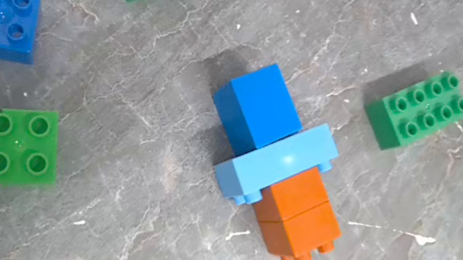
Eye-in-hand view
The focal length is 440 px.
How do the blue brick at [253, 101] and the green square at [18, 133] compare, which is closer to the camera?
The nearer one is the green square.
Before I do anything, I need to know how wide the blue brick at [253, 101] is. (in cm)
Close to 4.2 cm.
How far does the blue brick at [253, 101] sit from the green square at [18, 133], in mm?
roughly 123 mm
